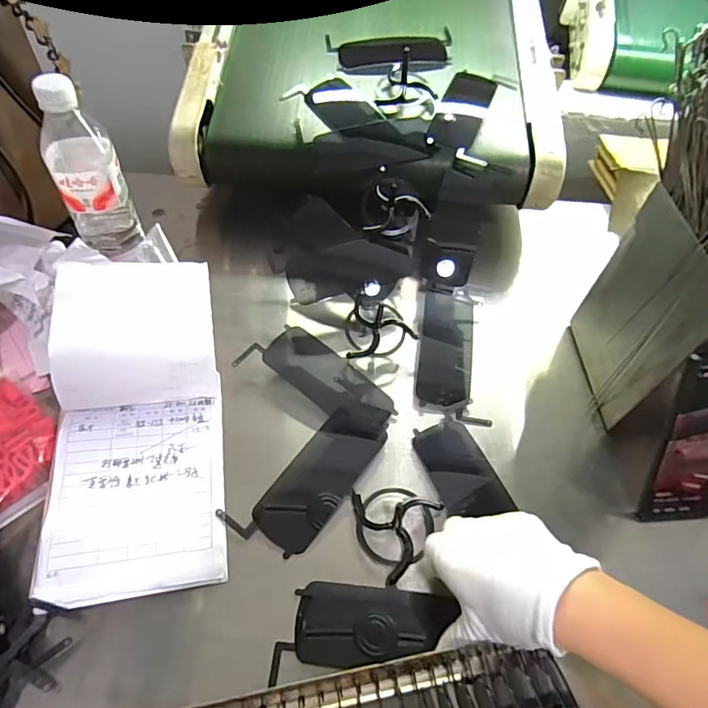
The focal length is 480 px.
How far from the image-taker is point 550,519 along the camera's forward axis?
45.0cm

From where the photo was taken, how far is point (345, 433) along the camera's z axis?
525 mm

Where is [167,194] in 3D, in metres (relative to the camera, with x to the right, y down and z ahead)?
(-0.263, -0.225, 0.682)

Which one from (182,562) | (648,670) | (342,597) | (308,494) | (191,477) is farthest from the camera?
(308,494)

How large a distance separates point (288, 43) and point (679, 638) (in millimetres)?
776

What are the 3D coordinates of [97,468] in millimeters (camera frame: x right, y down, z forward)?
(-236, 105, 445)

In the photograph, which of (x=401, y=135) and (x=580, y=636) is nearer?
(x=580, y=636)

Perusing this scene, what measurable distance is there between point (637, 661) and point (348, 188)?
1.692 ft

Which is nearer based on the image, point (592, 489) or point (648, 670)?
point (648, 670)

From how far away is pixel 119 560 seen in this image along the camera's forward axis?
15.80 inches

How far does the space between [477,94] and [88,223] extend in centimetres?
52.5

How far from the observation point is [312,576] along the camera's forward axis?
40.9cm

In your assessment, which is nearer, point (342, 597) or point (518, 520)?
point (518, 520)

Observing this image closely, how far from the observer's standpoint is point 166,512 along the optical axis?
431 mm

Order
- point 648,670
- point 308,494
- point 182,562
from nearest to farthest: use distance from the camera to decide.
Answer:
point 648,670
point 182,562
point 308,494

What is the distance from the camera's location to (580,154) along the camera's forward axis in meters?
0.872

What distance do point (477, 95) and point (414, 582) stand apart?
1.963ft

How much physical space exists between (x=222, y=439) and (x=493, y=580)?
0.283m

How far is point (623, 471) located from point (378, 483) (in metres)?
0.245

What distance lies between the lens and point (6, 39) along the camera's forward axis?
20.38 inches

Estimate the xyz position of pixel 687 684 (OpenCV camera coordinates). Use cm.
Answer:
(17.7, 17.5, 25.7)

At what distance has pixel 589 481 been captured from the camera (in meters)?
0.483

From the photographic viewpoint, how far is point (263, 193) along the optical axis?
2.026ft
